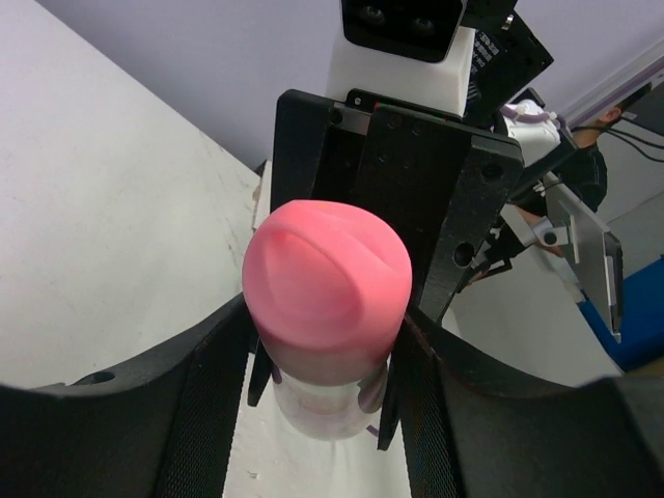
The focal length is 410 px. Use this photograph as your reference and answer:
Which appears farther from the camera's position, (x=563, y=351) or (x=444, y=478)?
(x=563, y=351)

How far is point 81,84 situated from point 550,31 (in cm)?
73.4

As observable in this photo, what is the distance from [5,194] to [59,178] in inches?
2.16

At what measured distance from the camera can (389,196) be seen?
174 millimetres

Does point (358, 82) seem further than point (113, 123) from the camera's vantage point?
No

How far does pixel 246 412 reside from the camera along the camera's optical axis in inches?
15.60

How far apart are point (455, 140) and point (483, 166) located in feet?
0.053

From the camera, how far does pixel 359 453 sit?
0.484 m

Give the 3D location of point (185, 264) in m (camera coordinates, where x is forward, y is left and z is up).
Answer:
(0.453, 0.172, -0.013)

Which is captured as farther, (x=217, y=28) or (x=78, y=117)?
(x=217, y=28)

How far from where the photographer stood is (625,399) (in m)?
0.033

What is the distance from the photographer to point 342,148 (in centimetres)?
17.6

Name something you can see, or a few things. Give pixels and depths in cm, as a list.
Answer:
- pink cap [327,274]: 9.6 cm

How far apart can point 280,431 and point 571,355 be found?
89.5 centimetres

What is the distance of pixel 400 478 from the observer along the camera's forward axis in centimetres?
51.6

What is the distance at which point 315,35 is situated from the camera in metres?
0.598

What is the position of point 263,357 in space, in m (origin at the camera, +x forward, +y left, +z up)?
(0.152, 0.028, -0.040)

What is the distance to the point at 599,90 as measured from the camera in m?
0.773
